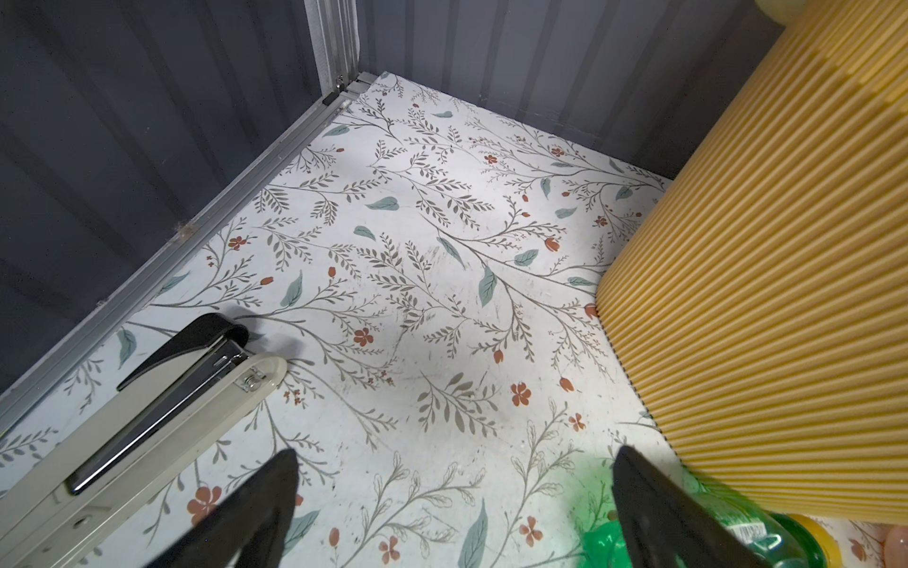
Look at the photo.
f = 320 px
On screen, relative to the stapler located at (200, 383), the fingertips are lower.
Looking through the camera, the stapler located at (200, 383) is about 19.3 centimetres away.
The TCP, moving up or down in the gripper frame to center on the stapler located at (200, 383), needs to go 4.9 centimetres down.
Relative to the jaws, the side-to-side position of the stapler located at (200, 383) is 15.2 centimetres to the left.
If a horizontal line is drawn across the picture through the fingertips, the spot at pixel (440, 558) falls below it.
